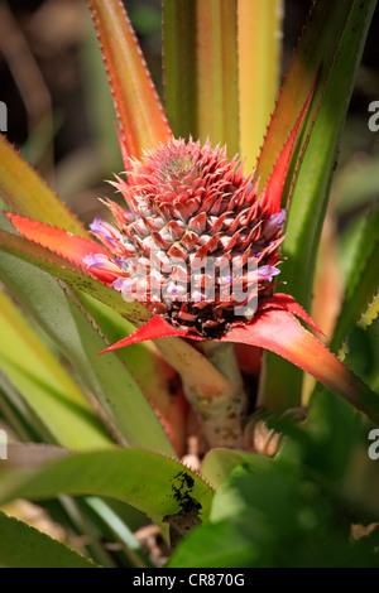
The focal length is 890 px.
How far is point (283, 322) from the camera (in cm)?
43.0
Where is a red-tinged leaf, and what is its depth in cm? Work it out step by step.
Location: (284, 160)
Edge pixels: (269, 212), (318, 71)
Size in the image = sqrt((318 - 269)^2 + (212 - 71)^2) = 149 px
Real size: about 7.8 cm
Depth = focal length * real size / size in the image = 890 * 7.8 / 149 = 46.6 cm
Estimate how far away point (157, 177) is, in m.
0.442
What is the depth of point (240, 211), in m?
0.454
